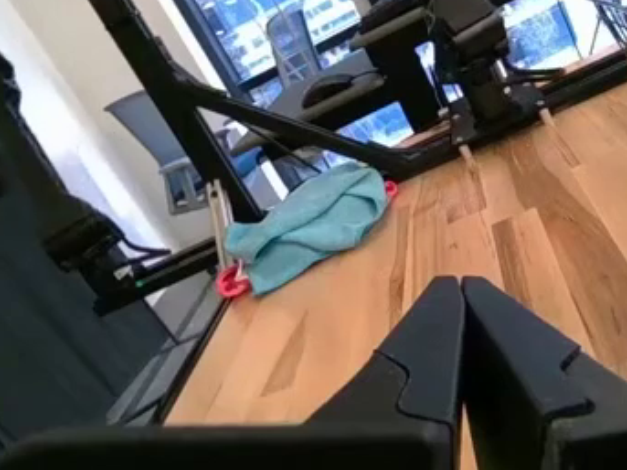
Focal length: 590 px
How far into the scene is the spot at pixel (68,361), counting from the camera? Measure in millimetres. About 2693 mm
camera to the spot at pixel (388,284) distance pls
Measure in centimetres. About 54.3 cm
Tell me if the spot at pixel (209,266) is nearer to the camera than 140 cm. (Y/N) Y
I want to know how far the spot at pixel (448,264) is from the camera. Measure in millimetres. About 517 mm
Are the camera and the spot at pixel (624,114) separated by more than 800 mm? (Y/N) N
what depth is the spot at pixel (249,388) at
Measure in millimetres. About 520 mm
